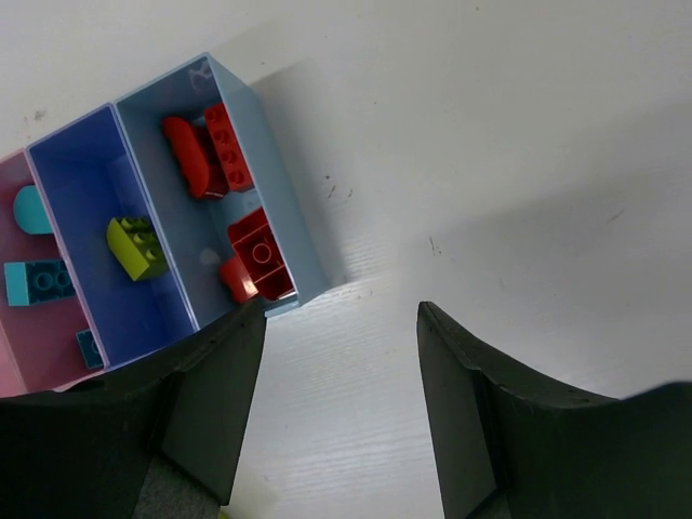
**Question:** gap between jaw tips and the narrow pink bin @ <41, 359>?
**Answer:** around 294mm

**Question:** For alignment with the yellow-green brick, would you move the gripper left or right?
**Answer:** left

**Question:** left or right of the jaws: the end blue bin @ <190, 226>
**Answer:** left

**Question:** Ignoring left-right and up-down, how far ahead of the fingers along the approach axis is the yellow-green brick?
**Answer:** around 129mm

